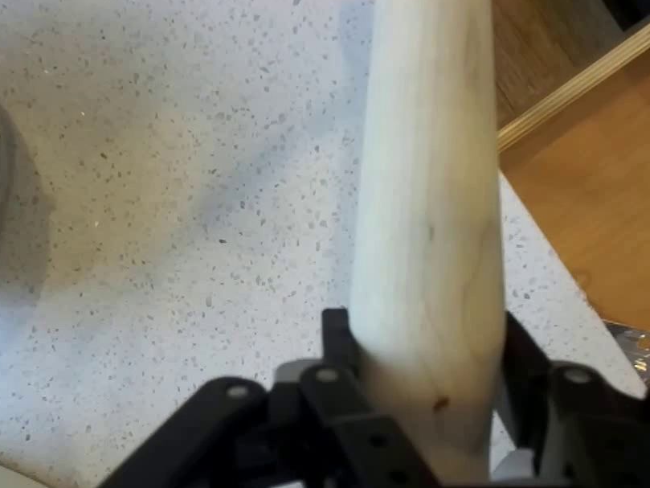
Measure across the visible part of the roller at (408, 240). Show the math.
Real size ≈ 4.0 cm
Endpoints: (354, 240), (501, 240)
Apparent size = 501 − 354 = 147 px
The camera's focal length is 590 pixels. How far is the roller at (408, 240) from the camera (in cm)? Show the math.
Distance from the camera = focal length × real size / apparent size = 590 × 4.0 / 147 = 16.1 cm
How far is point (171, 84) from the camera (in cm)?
32.2
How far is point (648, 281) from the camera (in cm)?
46.0
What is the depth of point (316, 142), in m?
0.32
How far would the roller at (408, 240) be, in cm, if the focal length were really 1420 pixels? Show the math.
Distance from the camera = focal length × real size / apparent size = 1420 × 4.0 / 147 = 38.6 cm
